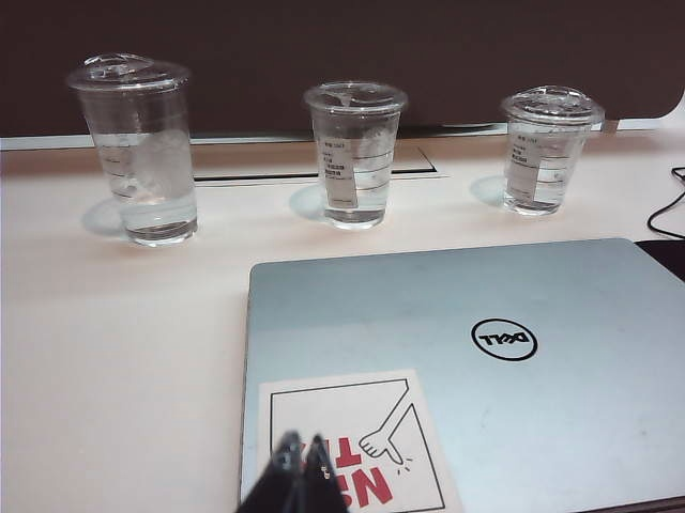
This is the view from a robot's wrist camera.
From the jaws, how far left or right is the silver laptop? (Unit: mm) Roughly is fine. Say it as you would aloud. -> One hundred thirty millimetres right.
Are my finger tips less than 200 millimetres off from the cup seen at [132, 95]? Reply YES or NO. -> NO.
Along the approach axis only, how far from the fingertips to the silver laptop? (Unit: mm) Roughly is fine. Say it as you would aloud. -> One hundred eighty-two millimetres.
